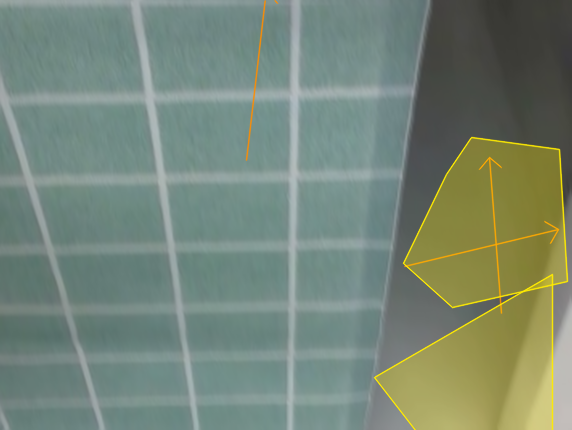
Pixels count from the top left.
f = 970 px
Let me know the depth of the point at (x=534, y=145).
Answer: 68.3 centimetres
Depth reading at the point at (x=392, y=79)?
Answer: 31.7 centimetres
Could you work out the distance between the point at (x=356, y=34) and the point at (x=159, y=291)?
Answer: 15.0 centimetres
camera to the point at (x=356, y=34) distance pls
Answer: 30.3 centimetres
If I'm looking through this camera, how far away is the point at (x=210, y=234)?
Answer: 37.4 centimetres
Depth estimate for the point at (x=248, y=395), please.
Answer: 46.5 centimetres
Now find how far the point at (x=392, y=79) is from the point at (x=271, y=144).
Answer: 4.9 centimetres
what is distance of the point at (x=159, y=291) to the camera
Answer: 40.1 centimetres
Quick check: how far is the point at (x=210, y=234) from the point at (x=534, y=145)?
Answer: 37.3 centimetres
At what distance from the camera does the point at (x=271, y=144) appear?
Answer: 33.8 centimetres
